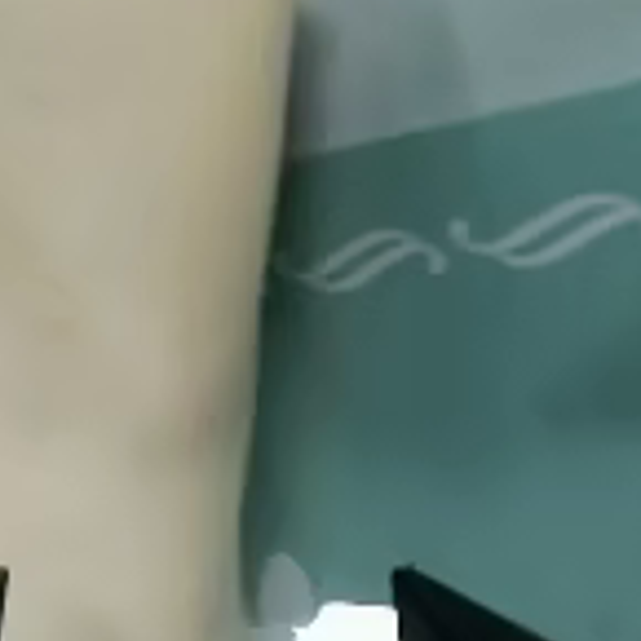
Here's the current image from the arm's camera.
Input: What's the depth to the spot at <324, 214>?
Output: Around 18.4 centimetres
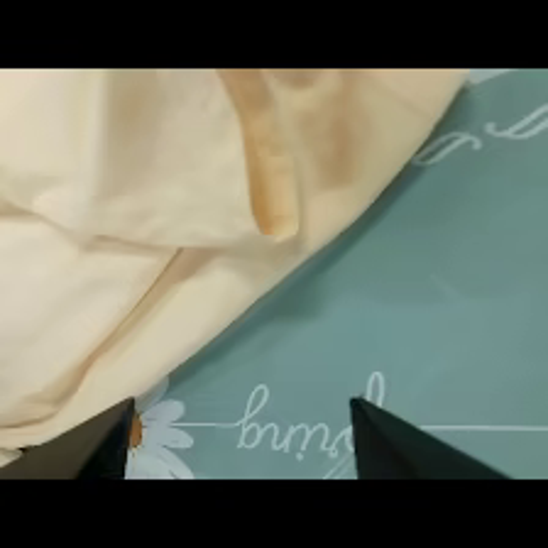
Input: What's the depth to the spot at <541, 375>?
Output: Around 21.9 centimetres
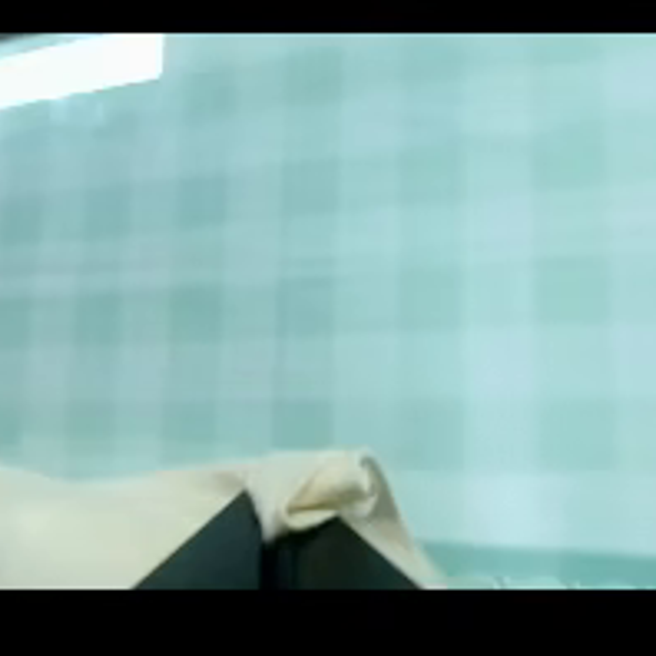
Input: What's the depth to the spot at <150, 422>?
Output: Around 50.4 centimetres
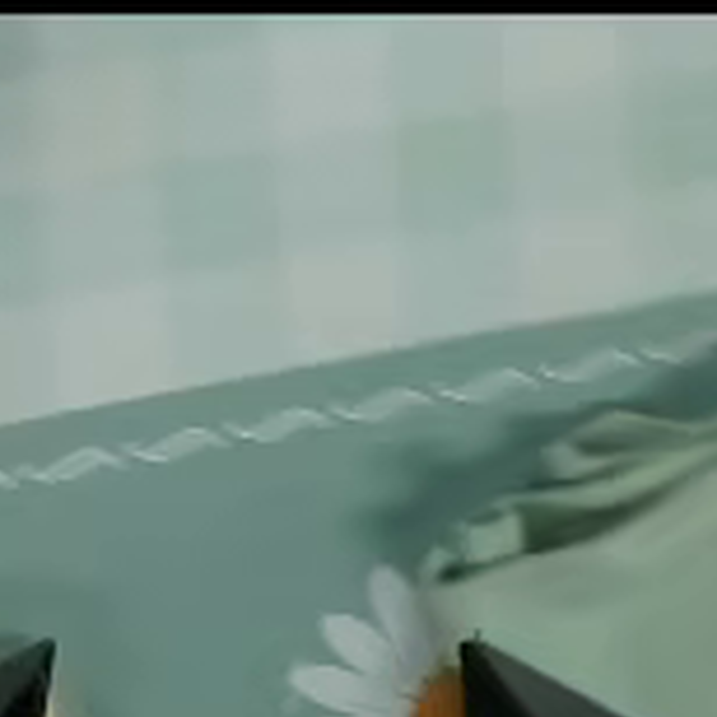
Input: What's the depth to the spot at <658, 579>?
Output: Around 36.5 centimetres
